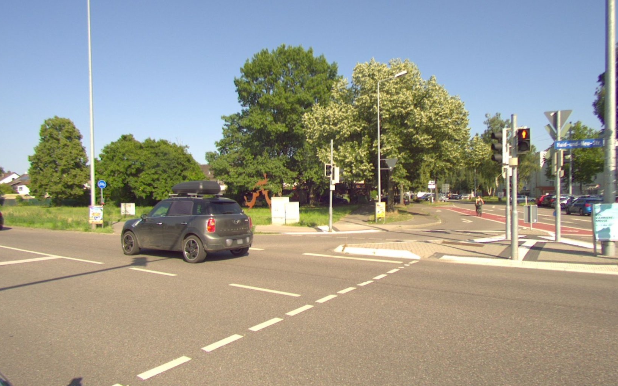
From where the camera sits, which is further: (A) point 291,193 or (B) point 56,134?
(B) point 56,134

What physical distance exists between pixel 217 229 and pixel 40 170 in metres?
69.8

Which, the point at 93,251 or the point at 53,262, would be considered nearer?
the point at 53,262

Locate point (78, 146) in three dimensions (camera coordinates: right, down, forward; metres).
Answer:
(-39.05, -7.56, 63.24)

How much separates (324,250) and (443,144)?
17716 millimetres

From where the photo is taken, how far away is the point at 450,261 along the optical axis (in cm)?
933

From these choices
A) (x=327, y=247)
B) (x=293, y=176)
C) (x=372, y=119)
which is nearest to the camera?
(x=327, y=247)

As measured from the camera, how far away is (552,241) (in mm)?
13447

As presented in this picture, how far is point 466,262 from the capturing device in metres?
9.06

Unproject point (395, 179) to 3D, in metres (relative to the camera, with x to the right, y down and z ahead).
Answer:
(6.90, -1.05, 30.59)

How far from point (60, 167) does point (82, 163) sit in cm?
521

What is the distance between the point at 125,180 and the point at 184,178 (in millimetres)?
8073

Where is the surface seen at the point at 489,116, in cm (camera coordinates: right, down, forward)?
(3435, -1415, 7312)

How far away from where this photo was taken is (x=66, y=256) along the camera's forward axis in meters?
10.00

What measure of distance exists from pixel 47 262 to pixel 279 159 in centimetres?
3884

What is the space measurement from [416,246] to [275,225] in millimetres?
4690

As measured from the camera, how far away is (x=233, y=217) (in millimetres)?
8387

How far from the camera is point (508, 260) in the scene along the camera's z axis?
9.14m

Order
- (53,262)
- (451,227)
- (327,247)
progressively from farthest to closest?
(451,227)
(327,247)
(53,262)

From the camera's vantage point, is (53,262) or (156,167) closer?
(53,262)

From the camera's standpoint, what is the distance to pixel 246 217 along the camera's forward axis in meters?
8.39

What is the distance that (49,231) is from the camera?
18.6 metres

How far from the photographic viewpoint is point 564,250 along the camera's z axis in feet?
34.4
